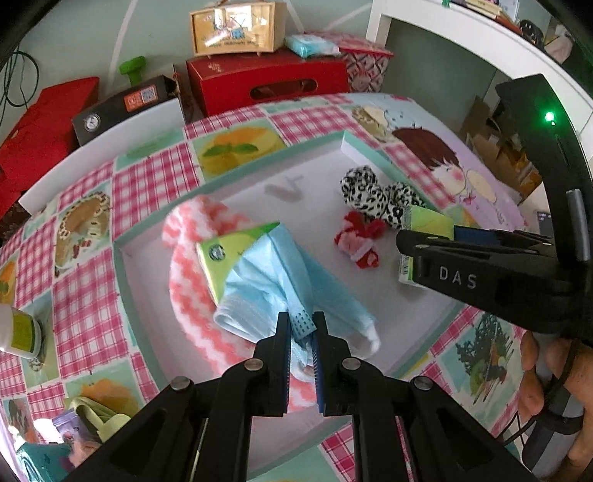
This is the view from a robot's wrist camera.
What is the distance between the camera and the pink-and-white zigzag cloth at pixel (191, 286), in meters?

0.163 m

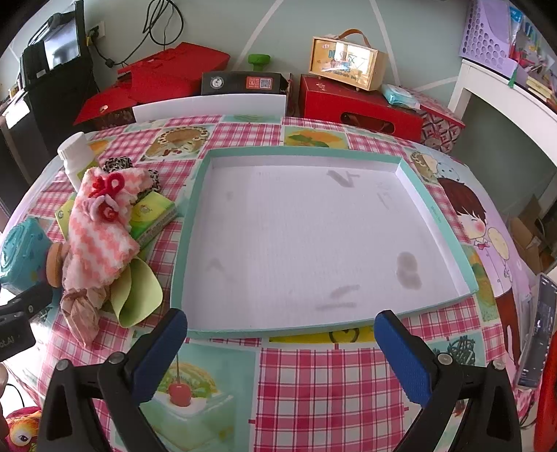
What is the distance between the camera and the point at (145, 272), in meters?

0.166 m

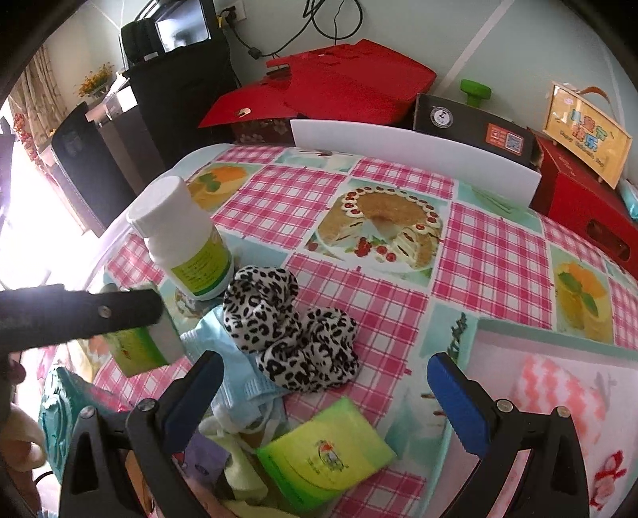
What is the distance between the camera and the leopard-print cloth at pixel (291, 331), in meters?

0.144 m

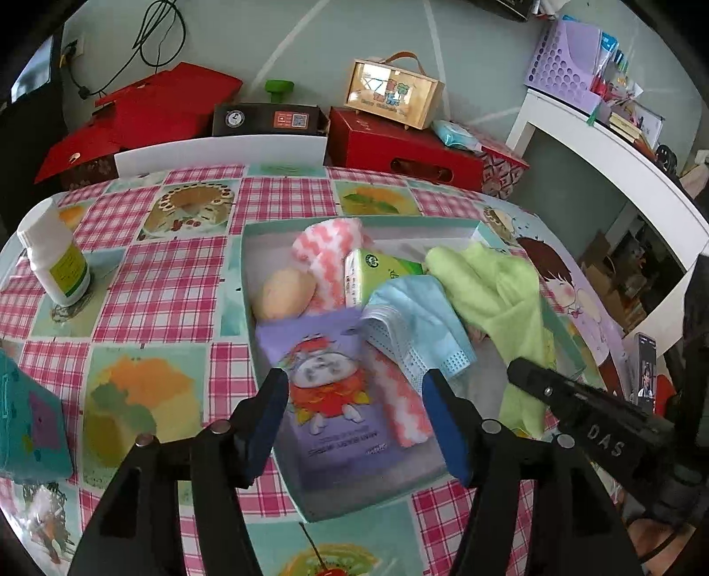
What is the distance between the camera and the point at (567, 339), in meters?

0.226 m

